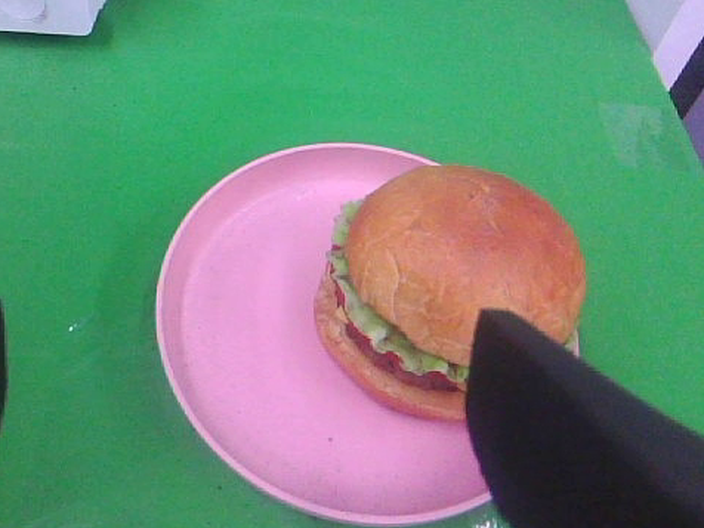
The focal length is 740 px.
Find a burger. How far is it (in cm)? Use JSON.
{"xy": [454, 264], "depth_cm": 31.7}
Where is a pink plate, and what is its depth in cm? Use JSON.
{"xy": [238, 345], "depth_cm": 38.6}
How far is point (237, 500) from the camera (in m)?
0.34
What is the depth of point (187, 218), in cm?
41.5
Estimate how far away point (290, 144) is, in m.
0.48
